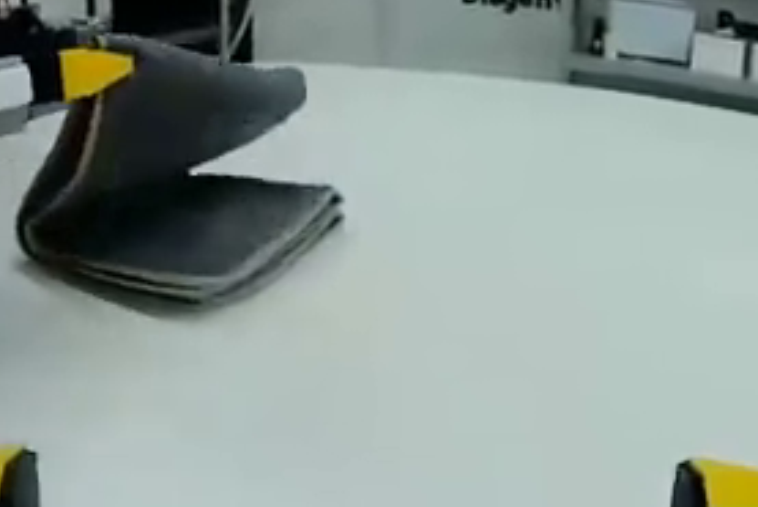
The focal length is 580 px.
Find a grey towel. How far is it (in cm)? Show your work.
Position in the image: (116, 215)
Opposite edges: (49, 151), (337, 206)
Apparent size = √((337 − 49)² + (206 − 151)²) = 293 px
Physical size ≈ 21.6 cm
Depth = focal length × physical size ÷ apparent size = 580 × 21.6 ÷ 293 = 42.8 cm
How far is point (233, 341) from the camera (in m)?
0.313
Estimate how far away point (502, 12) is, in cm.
270.2
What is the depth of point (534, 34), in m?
2.665
